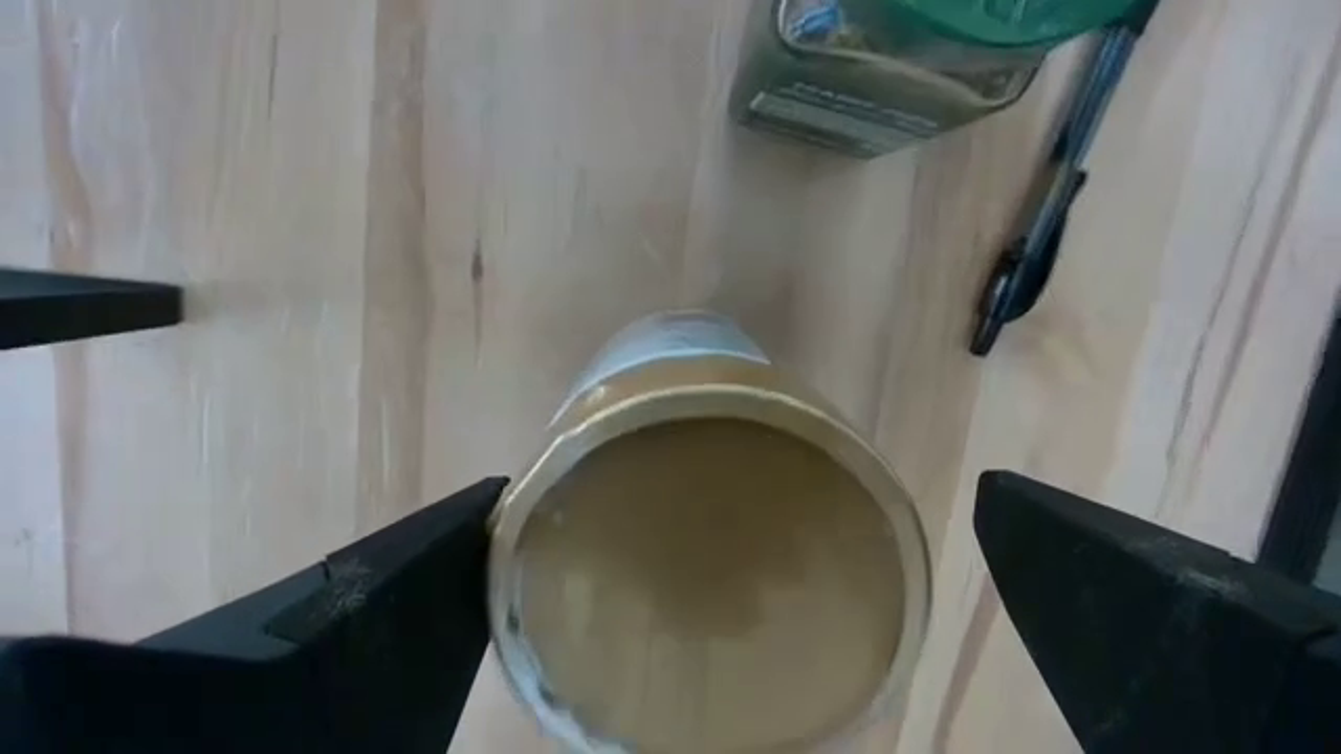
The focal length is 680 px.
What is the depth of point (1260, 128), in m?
0.18
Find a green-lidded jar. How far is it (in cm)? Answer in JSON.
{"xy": [868, 74], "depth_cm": 10.5}
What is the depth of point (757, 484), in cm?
8.8
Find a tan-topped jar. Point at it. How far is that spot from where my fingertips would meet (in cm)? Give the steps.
Where the fingertips would meet: at (737, 500), depth: about 11.0 cm
Tan-topped jar: at (709, 593), depth: about 9.1 cm
Forward = object depth - fingertip depth = 9.1 - 11.0 = -1.9 cm
Right of the fingertips: about -0.5 cm
Down from the fingertips: about 0.9 cm
Total distance = sqrt(forward^2 + right^2 + down^2) = sqrt((-1.9)^2 + (-0.5)^2 + 0.9^2) = 2.2 cm
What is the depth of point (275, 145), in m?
0.18
